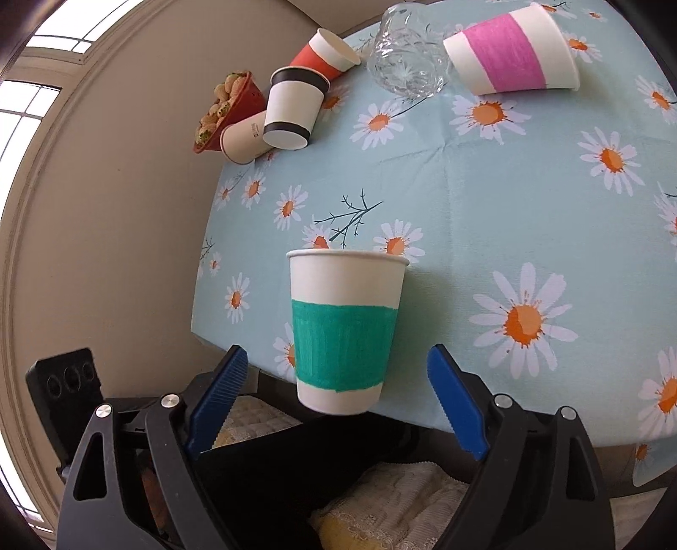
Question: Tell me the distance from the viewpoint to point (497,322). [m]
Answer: It's about 0.130 metres away.

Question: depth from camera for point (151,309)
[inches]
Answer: About 22.4 inches.

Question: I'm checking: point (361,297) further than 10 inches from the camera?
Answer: no

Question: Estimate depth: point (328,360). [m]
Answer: 0.135 metres.

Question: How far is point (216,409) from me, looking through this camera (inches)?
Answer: Point (216,409) sits about 3.1 inches away.

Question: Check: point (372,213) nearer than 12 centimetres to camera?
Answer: no

